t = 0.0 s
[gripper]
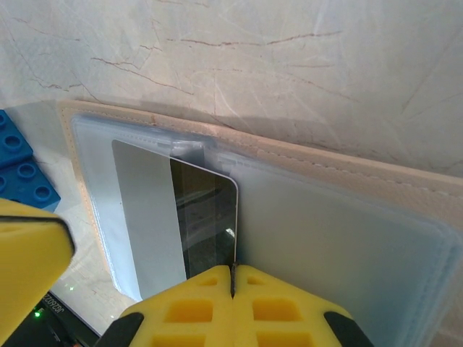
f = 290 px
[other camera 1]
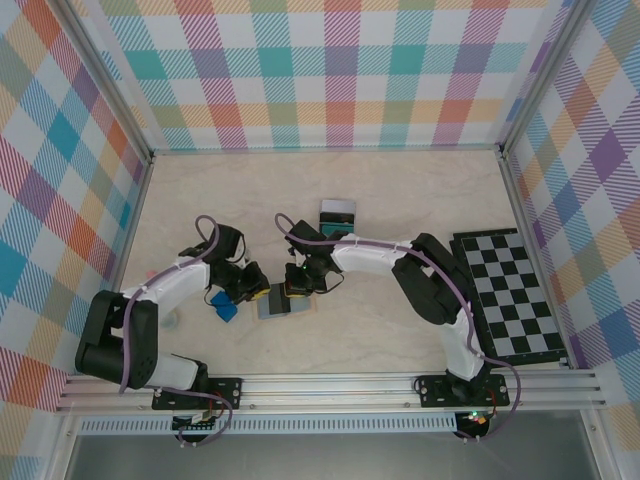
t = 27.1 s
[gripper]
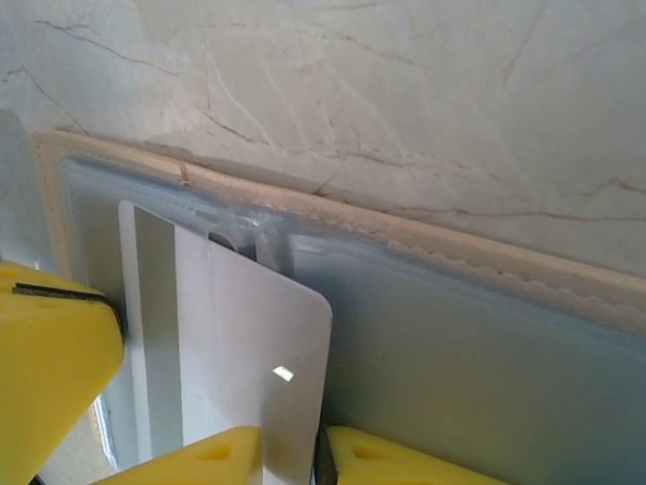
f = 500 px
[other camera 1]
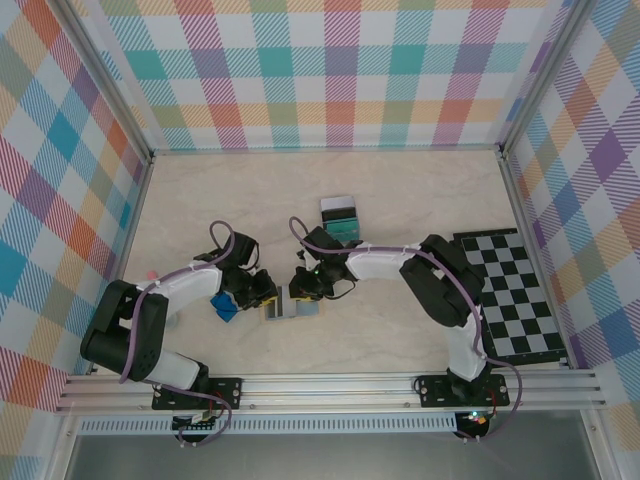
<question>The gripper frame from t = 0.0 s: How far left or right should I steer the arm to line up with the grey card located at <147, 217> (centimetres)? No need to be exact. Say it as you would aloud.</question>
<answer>four centimetres left</answer>
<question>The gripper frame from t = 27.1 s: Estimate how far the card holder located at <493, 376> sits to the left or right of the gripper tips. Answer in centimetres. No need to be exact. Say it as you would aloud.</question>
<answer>three centimetres right</answer>
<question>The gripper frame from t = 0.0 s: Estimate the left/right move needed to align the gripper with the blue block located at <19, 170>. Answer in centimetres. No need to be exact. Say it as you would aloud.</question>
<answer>twelve centimetres left</answer>
